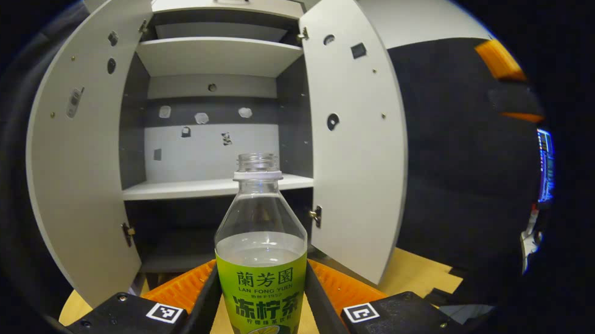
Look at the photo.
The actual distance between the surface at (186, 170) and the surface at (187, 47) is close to 44.8 centimeters.
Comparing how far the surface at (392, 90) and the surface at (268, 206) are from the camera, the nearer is the surface at (268, 206).
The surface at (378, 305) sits 6.5 centimeters from the camera.
